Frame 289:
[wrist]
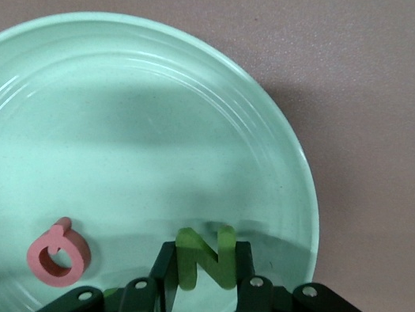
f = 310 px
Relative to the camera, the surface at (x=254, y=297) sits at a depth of 107 mm.
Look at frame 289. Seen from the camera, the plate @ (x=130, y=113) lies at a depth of 154 mm.
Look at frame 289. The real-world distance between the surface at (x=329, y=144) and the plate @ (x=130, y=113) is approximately 101 mm.
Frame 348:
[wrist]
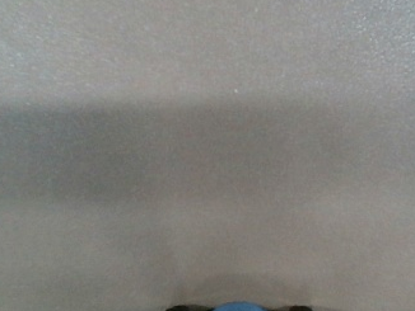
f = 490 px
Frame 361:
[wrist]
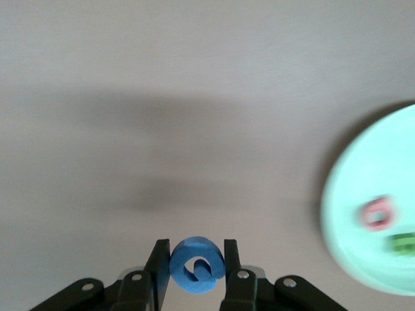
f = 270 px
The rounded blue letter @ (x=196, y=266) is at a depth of 151 mm.
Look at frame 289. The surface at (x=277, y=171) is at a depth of 146 mm.
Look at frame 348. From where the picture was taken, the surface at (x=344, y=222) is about 146 mm away.
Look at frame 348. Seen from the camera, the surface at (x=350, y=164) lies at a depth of 143 mm.
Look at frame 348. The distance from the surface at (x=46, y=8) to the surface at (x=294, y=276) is 109 mm.
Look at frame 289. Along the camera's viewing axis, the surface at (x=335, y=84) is 145 mm out.
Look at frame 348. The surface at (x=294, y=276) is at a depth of 151 mm.
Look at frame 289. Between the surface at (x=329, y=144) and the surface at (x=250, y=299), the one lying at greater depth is the surface at (x=329, y=144).
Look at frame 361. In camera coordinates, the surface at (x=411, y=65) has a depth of 239 mm.
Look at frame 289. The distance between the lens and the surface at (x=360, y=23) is 138 mm.
